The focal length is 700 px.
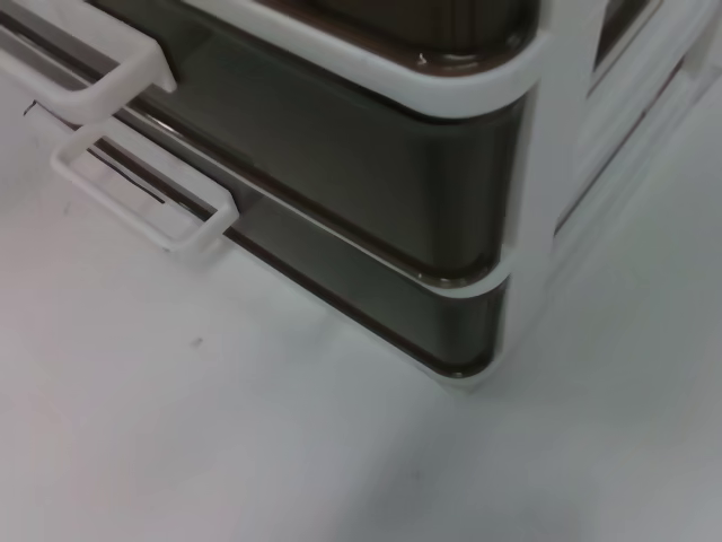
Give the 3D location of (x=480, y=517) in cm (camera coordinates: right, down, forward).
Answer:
(5.8, 10.7, 29.8)

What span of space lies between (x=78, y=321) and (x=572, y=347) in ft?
0.778

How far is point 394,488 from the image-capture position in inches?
12.00

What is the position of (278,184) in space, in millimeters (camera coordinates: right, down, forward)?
(-23, -29, 251)

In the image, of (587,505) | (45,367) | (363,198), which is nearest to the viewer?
(363,198)

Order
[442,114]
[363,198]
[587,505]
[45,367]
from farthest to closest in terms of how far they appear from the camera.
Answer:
[45,367] → [587,505] → [363,198] → [442,114]

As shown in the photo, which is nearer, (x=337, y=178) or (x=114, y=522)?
(x=337, y=178)

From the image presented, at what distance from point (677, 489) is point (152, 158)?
269 mm

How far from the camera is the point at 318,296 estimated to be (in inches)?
12.99

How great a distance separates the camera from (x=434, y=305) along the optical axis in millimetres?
249

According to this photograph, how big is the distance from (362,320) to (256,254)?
63 millimetres

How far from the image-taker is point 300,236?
0.921 feet

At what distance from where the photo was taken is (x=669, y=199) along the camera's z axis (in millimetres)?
341

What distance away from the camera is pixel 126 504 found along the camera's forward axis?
1.027 ft

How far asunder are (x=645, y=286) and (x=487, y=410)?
9.4 centimetres

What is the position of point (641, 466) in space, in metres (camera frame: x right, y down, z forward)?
(0.126, 0.086, 0.300)

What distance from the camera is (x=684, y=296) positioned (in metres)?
0.324

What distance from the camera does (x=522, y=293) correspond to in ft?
0.875

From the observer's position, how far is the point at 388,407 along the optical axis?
0.317m

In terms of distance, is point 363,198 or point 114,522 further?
point 114,522

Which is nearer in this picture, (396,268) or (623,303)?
(396,268)

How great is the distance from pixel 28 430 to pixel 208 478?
0.090 metres

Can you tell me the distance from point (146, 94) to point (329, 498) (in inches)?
7.24
